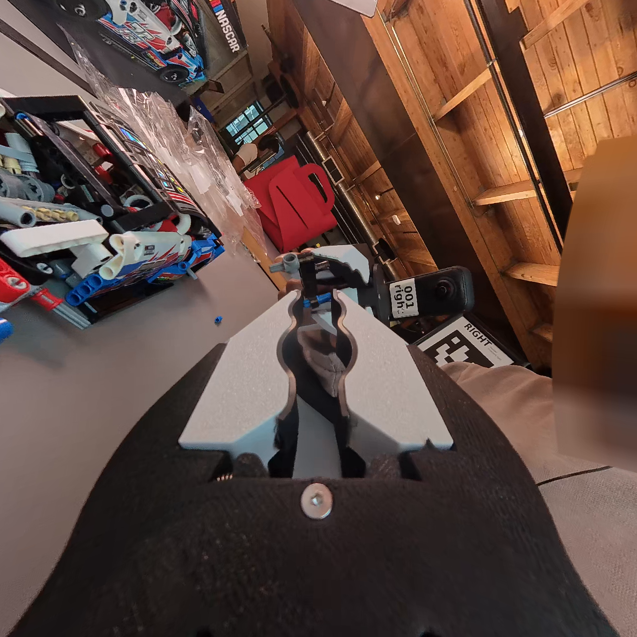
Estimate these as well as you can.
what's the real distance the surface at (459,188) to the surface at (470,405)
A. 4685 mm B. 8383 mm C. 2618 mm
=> A
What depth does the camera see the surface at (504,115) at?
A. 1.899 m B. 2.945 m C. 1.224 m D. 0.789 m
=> B
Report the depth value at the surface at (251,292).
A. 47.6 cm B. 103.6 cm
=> A
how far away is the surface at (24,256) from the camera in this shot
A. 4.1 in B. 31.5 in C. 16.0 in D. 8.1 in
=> A
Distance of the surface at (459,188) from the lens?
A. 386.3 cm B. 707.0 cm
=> A
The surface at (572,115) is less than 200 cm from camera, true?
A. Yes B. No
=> B
